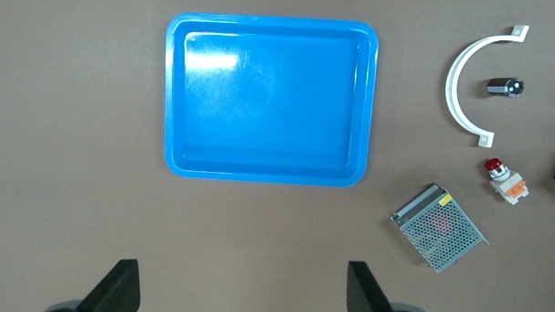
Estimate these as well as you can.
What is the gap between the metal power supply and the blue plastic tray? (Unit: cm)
9
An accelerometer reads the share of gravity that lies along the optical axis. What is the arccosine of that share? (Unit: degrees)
12
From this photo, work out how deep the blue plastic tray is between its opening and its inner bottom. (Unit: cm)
3
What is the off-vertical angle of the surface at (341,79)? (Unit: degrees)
90
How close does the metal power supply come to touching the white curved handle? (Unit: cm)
9
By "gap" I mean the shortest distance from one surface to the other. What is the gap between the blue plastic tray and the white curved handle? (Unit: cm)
12
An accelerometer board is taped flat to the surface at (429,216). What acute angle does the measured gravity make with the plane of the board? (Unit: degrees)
89
